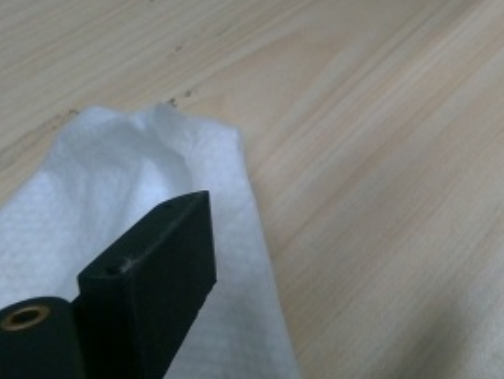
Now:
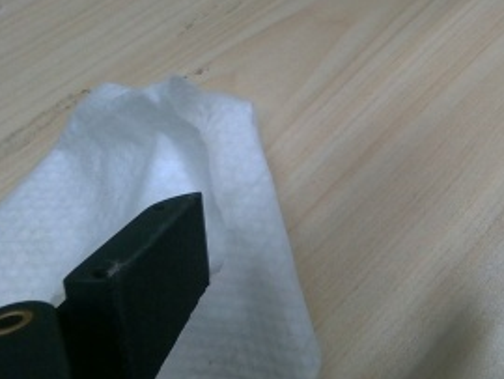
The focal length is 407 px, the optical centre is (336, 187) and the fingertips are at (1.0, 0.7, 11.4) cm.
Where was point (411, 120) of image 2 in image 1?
[397, 145]
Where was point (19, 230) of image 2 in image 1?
[0, 253]
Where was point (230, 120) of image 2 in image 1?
[215, 146]
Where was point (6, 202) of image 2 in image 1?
out of view
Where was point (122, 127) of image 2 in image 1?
[107, 152]
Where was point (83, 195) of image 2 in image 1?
[66, 217]
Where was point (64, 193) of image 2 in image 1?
[48, 215]
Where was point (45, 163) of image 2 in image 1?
[29, 185]
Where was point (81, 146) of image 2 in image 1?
[66, 169]
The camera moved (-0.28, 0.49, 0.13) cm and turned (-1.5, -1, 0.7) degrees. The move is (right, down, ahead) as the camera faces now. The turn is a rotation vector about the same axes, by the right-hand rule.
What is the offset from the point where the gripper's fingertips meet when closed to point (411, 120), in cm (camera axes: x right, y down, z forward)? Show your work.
In image 1: (397, 145)
Lens distortion: small
With the camera's turn undone = (397, 145) rotated by (1.5, 1, -0.7) degrees = (404, 133)
Parallax in y = 133 - 120 = 13 px
Pixels from centre = 133 - 187 = -54 px
Depth = (focal length * move down - pixels from centre * move ahead) / parallax = (407 * 0.49 - (-54) * 0.13) / 13 = (199.43 - (-7.02)) / 13 = 206.45 / 13 = 15.9 cm
Right of the camera = (x - centre x) * depth / focal length = (411 - 336) * 15.9 / 407 = 2.9 cm
Down from the camera = (y - centre y) * depth / focal length = (120 - 187) * 15.9 / 407 = -2.6 cm
Offset = (right, down, depth) - fingertips = (2.9, -2.6, 15.9) - (1.0, 0.7, 11.4) = (1.9, -3.3, 4.5) cm
If I closed now, would that point be between the fingertips? no
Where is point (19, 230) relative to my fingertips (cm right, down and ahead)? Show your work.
In image 1: (0, 253)
Lens distortion: small
With the camera's turn undone = (0, 253) rotated by (1.5, 1, -0.7) degrees = (14, 245)
Parallax in y = 245 - 230 = 15 px
Pixels from centre = 245 - 187 = 58 px
Depth = (focal length * move down - pixels from centre * move ahead) / parallax = (407 * 0.49 - 58 * 0.13) / 15 = (199.43 - 7.54) / 15 = 191.89 / 15 = 12.8 cm
Right of the camera = (x - centre x) * depth / focal length = (19 - 336) * 12.8 / 407 = -10.0 cm
Down from the camera = (y - centre y) * depth / focal length = (230 - 187) * 12.8 / 407 = 1.4 cm
Offset = (right, down, depth) - fingertips = (-10.0, 1.4, 12.8) - (1.0, 0.7, 11.4) = (-11.0, 0.7, 1.4) cm
If I closed now, would that point be between the fingertips? no
